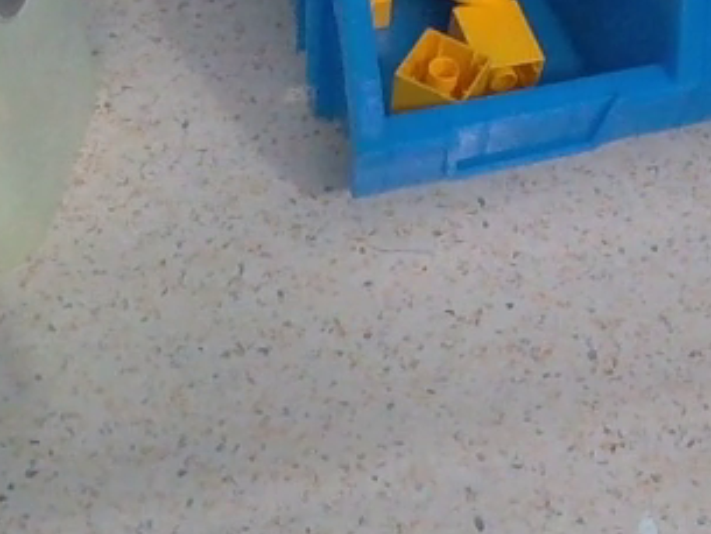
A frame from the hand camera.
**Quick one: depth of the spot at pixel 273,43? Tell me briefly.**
The spot at pixel 273,43 sits 44.3 centimetres from the camera.

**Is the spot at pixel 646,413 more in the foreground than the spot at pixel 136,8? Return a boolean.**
true

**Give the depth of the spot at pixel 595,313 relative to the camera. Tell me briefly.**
The spot at pixel 595,313 sits 37.8 centimetres from the camera.

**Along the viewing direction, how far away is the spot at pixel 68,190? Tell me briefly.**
The depth of the spot at pixel 68,190 is 39.5 centimetres.

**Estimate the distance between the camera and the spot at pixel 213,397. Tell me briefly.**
The spot at pixel 213,397 sits 35.2 centimetres from the camera.

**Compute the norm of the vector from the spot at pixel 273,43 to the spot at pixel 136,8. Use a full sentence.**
The vector from the spot at pixel 273,43 to the spot at pixel 136,8 has a length of 7.1 centimetres.

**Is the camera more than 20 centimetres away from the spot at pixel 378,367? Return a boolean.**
true

